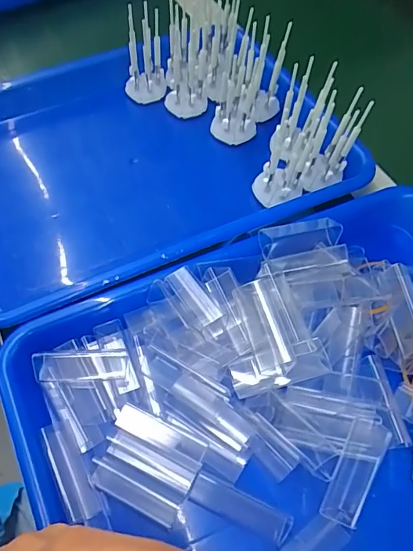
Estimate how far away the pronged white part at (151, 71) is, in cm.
40.7
